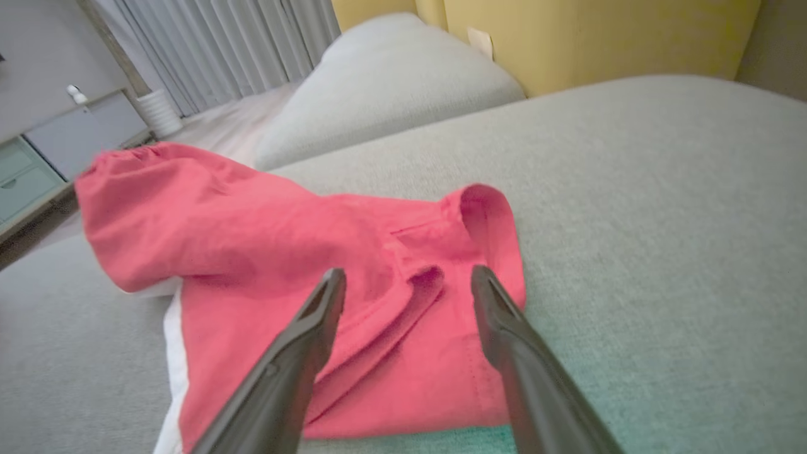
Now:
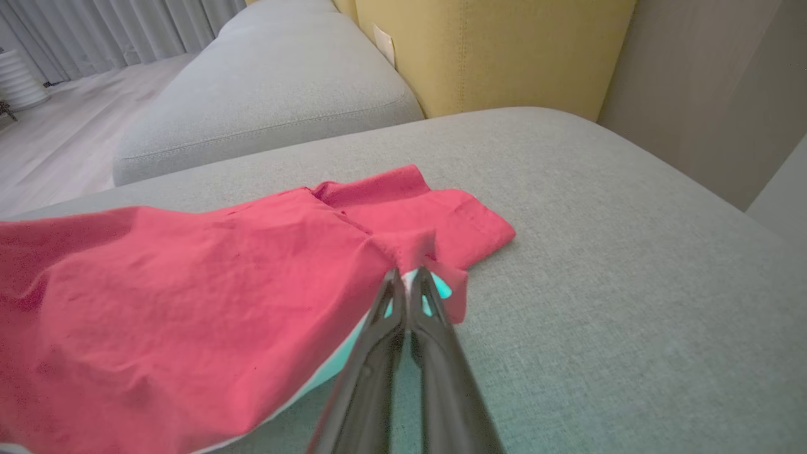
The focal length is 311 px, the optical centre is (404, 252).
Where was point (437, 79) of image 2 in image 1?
[545, 61]
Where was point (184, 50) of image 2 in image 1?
[287, 80]
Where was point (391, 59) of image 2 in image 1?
[488, 53]
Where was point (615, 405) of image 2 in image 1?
out of view
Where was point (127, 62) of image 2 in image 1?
[243, 94]
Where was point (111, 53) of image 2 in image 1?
[230, 88]
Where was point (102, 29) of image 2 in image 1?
[223, 68]
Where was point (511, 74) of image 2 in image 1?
[630, 45]
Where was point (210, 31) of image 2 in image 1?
[309, 61]
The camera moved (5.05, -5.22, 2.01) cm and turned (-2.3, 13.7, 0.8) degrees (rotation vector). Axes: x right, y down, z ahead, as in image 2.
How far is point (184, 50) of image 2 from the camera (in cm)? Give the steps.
In image 1: (287, 80)
Lens distortion: small
Without the rotation = (287, 80) rotated by (2.3, -13.7, -0.8) degrees = (184, 41)
Parallax in y = 41 - 50 = -9 px, too small to triangulate
Depth by eye ~ 284.7 cm
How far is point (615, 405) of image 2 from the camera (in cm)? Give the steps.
In image 1: out of view, so can't triangulate
Depth by eye ~ 14.0 cm
